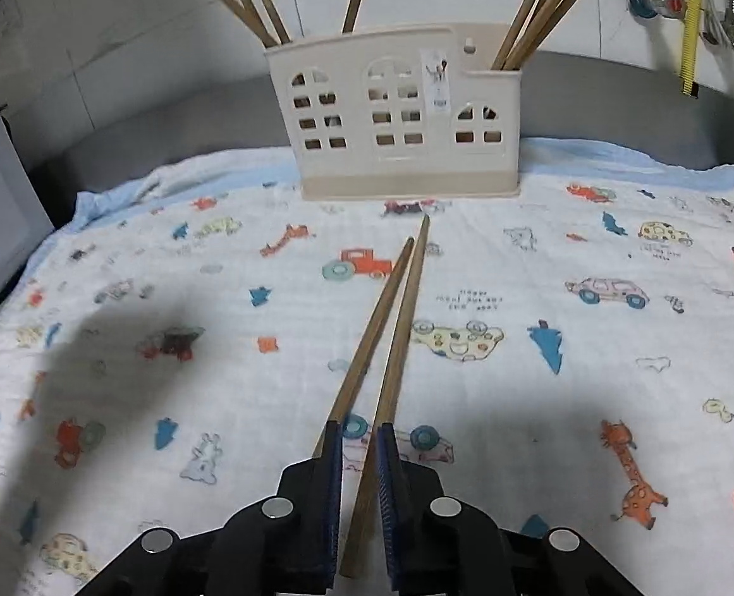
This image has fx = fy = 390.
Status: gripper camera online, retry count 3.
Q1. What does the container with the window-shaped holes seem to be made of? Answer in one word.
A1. Plastic

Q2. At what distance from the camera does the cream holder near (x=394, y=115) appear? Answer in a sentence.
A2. From the lens, the cream holder near (x=394, y=115) is about 10.8 in away.

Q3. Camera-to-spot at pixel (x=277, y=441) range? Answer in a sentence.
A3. The estimated depth of the spot at pixel (x=277, y=441) from the camera is 6.5 in.

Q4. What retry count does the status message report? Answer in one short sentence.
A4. The retry count is 3.

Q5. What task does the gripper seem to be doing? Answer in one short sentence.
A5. It seems to be picking up chopsticks, perhaps to put them in the holder.

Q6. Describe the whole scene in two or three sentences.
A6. A black gripper reaches over a white cloth printed with cars, trees and animals. Two thin brown sticks lie on the cloth between its fingers. Behind them stands a cream holder with window-like openings and more sticks in it.

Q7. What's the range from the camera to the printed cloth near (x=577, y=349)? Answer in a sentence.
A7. Measured from the camera, the printed cloth near (x=577, y=349) is 7.0 in away.

